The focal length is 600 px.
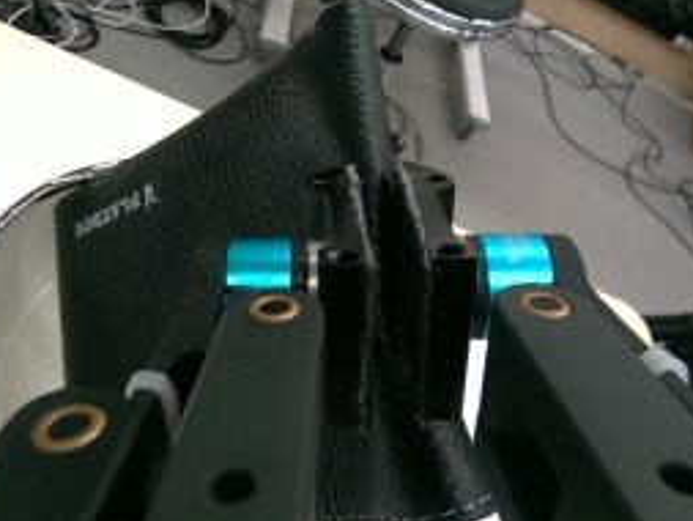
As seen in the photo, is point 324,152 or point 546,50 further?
point 546,50

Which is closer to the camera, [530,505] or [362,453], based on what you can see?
[530,505]

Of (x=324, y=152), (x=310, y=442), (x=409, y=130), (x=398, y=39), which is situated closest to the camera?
(x=310, y=442)

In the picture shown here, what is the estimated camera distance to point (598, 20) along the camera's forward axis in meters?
2.35

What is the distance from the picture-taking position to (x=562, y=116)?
1982 mm

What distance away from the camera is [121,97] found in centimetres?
35.4

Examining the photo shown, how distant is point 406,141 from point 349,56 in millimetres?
1315

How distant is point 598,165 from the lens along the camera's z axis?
1.88m

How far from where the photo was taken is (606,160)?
1.92 m

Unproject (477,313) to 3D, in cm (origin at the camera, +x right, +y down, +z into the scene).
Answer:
(2.0, 0.8, 9.2)

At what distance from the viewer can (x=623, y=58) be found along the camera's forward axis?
242.6 centimetres

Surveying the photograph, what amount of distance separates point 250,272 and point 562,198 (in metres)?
1.74

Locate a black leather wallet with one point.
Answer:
(209, 237)

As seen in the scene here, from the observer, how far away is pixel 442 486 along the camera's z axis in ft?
0.34

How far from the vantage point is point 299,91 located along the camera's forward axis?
13.1cm

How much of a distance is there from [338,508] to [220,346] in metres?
0.05

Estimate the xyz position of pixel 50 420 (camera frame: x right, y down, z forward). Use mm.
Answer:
(-29, 16, 58)
